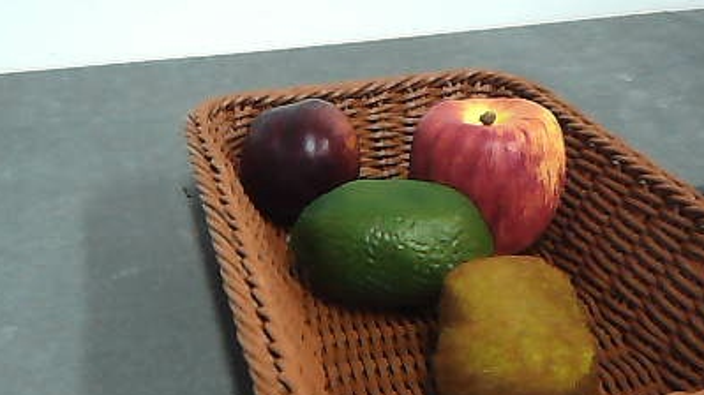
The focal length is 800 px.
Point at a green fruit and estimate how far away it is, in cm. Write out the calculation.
Pixel: (378, 242)
Edge pixels: (290, 243), (491, 243)
Span in pixels = 491 - 290 = 201 px
Physical span ≈ 8.4 cm
Depth = focal length · physical span / span in pixels = 800 · 8.4 / 201 = 33.4 cm
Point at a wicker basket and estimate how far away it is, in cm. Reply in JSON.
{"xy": [696, 304], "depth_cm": 30.4}
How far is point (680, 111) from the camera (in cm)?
56.2
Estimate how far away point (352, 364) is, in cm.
32.0
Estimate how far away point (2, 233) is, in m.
0.44
